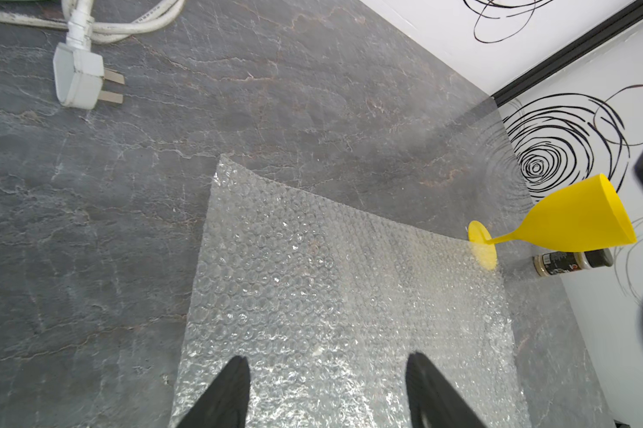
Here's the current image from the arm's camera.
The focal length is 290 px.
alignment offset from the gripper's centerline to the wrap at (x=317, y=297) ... left by 7 mm, down by 99 mm
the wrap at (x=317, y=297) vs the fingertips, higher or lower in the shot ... higher
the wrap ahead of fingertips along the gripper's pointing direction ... 127 mm
